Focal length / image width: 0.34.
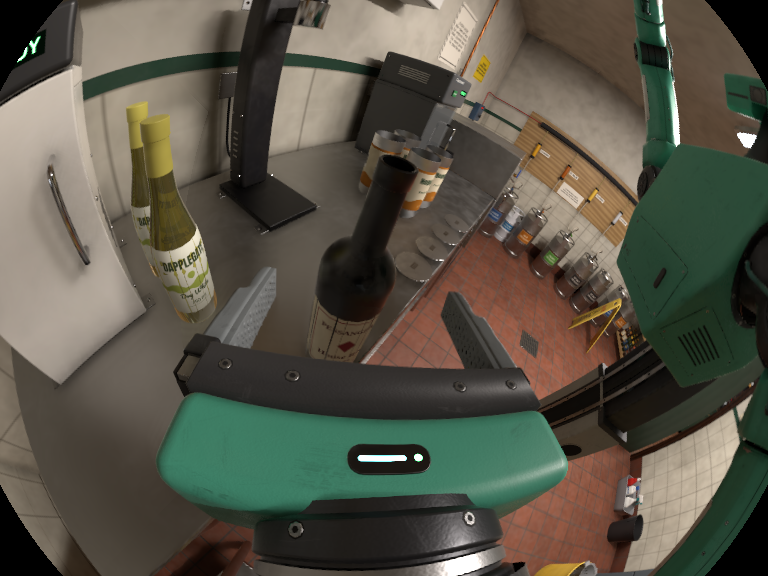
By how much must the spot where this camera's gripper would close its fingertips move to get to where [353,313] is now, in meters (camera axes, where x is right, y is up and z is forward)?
(-0.014, -0.020, 0.068)

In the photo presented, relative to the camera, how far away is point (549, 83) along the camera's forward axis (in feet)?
5.64

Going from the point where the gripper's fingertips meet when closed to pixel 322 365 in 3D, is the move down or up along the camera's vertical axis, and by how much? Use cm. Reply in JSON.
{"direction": "down", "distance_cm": 2.0}

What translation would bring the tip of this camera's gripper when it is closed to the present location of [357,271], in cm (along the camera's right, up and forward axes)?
(-0.8, 1.7, 4.5)

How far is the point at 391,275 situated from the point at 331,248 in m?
0.06

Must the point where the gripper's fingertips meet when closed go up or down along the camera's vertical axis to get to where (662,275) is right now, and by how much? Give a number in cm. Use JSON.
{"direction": "up", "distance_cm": 2.0}

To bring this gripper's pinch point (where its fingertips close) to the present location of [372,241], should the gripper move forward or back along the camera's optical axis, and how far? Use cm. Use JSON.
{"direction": "forward", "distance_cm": 3.4}

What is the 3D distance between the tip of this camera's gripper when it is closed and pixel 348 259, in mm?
55

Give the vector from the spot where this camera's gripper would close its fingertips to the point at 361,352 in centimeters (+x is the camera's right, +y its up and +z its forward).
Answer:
(-2.1, -9.7, 23.1)

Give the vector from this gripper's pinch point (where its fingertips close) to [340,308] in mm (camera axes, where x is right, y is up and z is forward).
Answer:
(-25, -15, 65)

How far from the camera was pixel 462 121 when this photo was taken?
1.15 m

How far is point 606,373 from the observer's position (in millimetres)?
432

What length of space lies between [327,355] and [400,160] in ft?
0.75

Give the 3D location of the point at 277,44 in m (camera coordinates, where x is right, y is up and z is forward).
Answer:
(-0.208, 0.475, 0.317)

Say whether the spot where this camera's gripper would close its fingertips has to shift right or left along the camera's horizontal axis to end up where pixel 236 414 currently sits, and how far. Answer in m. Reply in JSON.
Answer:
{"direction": "left", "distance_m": 0.022}

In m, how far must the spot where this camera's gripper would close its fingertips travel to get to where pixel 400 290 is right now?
0.35

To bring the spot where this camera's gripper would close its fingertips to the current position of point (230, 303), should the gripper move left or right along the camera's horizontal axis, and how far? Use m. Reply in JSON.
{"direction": "left", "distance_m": 0.059}

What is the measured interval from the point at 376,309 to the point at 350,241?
0.07m

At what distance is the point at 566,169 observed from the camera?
209.7 cm

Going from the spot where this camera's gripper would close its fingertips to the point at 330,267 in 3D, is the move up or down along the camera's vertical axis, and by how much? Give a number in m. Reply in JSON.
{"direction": "up", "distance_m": 0.021}
